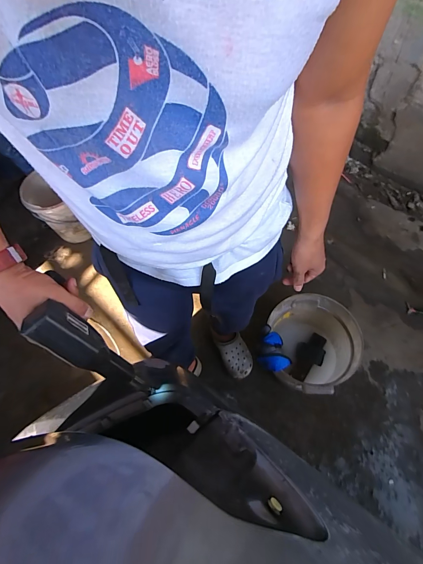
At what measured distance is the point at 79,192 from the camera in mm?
303

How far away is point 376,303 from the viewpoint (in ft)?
4.255

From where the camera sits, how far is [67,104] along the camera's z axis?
19.5 cm

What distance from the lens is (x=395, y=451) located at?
1035mm

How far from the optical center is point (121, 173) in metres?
0.254

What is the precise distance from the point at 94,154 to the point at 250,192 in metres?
0.182

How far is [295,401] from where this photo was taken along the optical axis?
1.187m

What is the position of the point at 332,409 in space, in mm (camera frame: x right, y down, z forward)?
(474, 494, 1141)

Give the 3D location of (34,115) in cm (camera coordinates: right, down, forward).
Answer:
(-12.8, -12.0, 20.9)

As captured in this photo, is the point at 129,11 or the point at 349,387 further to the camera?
the point at 349,387

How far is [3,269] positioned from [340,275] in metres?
1.324

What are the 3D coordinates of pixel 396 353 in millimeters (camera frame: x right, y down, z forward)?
(759, 290, 1192)

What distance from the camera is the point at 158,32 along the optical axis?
0.559 ft

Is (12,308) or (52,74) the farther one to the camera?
(12,308)

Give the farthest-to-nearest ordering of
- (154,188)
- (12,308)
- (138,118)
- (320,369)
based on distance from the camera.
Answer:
1. (320,369)
2. (12,308)
3. (154,188)
4. (138,118)

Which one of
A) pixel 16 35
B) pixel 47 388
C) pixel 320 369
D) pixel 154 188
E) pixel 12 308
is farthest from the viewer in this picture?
pixel 47 388

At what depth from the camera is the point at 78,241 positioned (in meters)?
1.687

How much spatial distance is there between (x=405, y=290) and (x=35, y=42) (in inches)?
59.26

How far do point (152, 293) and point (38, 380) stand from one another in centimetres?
107.3

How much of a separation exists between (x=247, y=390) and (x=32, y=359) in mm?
1008

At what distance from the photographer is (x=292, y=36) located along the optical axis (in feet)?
0.615

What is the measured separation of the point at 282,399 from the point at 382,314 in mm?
578

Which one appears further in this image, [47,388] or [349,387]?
[47,388]
